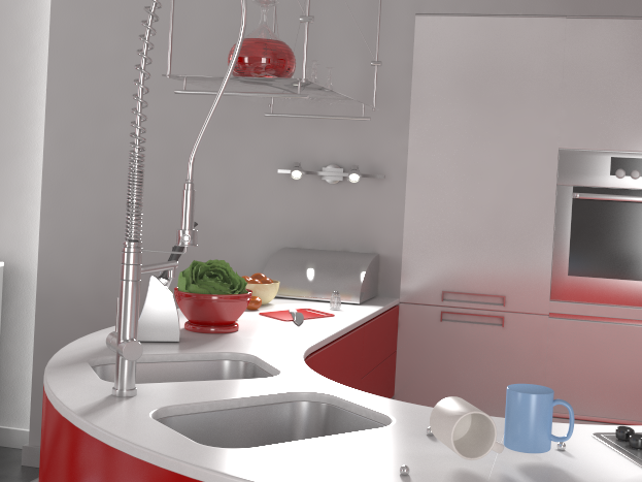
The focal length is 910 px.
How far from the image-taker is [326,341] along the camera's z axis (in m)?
2.69

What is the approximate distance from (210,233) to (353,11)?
43.7 inches

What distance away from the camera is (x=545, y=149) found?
11.6ft

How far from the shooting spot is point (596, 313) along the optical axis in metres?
3.50

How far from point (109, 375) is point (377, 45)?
1777 mm

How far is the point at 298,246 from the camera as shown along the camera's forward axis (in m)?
3.83

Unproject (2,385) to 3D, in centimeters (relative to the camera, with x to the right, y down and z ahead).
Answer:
(-151, 68, 450)

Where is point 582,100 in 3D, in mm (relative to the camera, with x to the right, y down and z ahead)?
(1016, -544, 3474)

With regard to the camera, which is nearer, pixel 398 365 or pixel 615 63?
pixel 615 63

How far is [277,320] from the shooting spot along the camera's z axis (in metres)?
2.98

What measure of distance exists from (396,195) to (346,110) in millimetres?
405

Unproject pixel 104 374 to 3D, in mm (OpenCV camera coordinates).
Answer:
(-524, 322, 2282)

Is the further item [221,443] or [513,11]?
[513,11]

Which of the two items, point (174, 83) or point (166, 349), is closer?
point (166, 349)

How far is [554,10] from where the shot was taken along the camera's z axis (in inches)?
137

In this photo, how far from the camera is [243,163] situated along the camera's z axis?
3.88 m

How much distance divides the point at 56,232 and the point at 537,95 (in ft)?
7.15

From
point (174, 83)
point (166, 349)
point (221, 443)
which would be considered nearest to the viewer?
point (221, 443)

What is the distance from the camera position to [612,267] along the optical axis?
11.4ft

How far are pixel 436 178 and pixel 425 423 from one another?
1995 mm

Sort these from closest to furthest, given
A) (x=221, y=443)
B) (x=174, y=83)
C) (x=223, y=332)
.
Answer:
1. (x=221, y=443)
2. (x=223, y=332)
3. (x=174, y=83)

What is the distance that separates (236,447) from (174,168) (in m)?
2.23

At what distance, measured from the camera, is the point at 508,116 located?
3.56 metres
